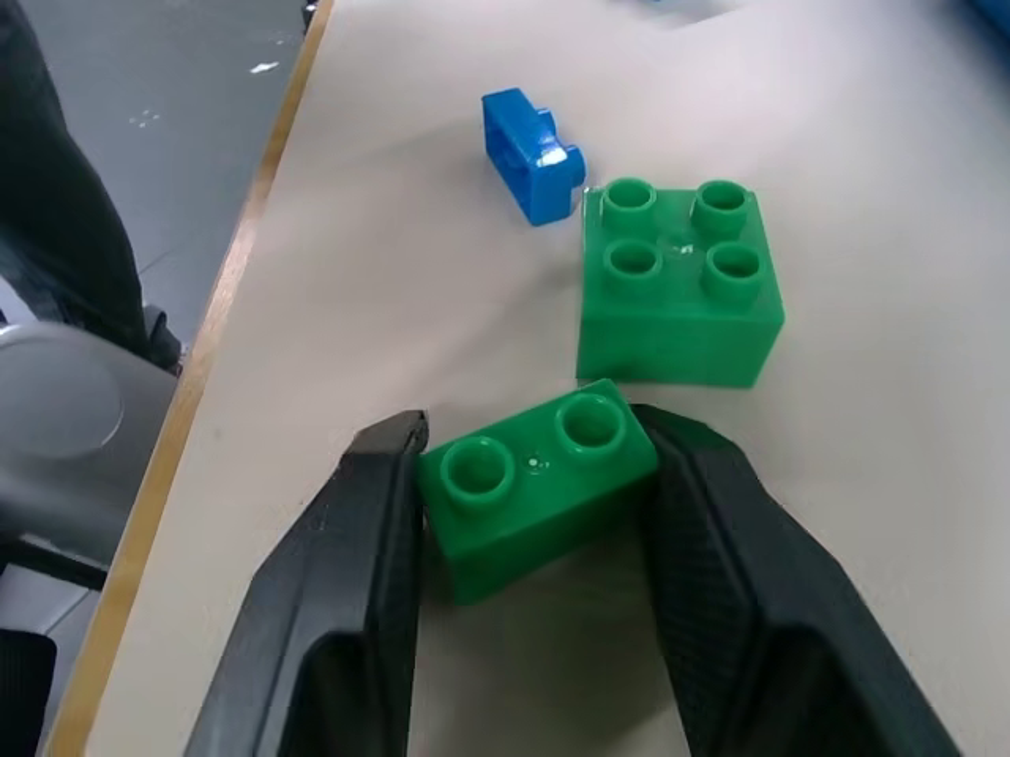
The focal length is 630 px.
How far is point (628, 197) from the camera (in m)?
0.11
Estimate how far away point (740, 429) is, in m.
0.10
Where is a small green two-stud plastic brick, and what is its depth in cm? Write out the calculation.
Location: (535, 481)
Opposite edges: (435, 533), (647, 439)
Size in the image = √((647 - 435)² + (533 - 439)²) = 232 px
Actual size ≈ 3.0 cm
Distance = focal length × actual size / size in the image = 630 × 3.0 / 232 = 8.1 cm
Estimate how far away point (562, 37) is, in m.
0.19
